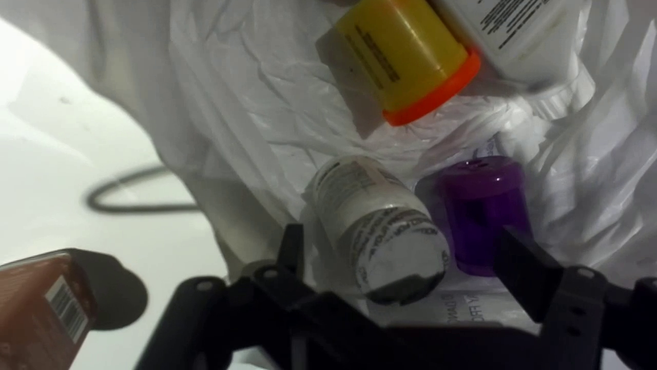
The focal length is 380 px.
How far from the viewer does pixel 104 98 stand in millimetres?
180

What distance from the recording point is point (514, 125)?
0.217 m

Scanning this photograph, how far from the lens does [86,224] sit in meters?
0.199

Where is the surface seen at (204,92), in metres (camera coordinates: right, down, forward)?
(-0.061, -0.046, 0.184)

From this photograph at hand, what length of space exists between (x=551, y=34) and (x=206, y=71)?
164 millimetres

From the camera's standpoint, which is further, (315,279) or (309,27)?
(315,279)

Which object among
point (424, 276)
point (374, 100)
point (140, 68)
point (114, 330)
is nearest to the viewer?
point (424, 276)

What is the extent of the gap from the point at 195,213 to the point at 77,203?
0.058 meters

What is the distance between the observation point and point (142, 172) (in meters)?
0.196

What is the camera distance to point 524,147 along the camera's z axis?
0.220 meters

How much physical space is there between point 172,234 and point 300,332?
0.469ft

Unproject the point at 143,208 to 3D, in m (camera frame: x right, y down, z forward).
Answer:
(-0.100, 0.012, 0.203)

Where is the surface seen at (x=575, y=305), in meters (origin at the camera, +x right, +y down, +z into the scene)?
(0.061, 0.030, 0.094)

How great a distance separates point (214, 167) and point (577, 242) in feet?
0.661

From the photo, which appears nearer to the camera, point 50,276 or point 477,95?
point 50,276

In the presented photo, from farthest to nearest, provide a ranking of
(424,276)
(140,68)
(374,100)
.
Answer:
(374,100) → (140,68) → (424,276)

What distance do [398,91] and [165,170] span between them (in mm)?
126

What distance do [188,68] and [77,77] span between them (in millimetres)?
50

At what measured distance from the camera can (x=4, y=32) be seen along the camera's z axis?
16.2 centimetres

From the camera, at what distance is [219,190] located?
0.683 ft

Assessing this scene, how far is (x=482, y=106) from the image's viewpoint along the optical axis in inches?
8.30

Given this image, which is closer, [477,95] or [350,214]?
[350,214]

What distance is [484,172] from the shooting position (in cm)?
20.7
